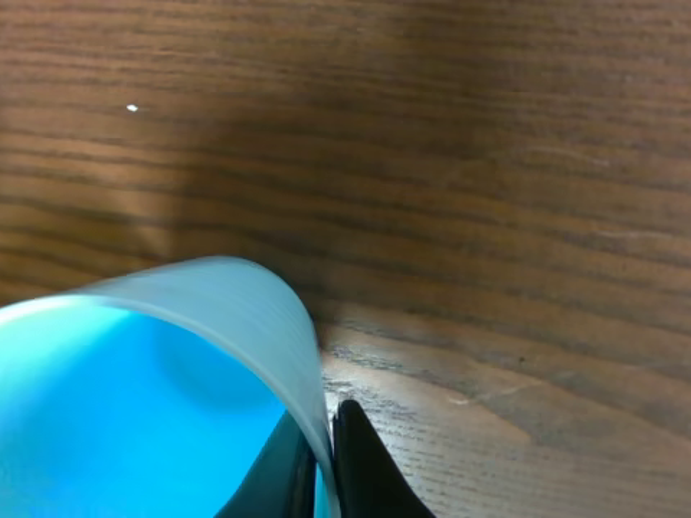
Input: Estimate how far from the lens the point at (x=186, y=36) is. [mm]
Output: I'd estimate 157 millimetres.
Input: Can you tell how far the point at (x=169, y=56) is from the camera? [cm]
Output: Approximately 15.7 centimetres.
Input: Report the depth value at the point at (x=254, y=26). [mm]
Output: Roughly 154 millimetres.
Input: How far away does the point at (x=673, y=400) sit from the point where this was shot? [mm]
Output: The point at (x=673, y=400) sits about 150 millimetres away.
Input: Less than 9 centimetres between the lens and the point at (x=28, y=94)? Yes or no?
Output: no
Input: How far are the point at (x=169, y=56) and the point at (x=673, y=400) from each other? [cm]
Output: About 19.8 centimetres apart.
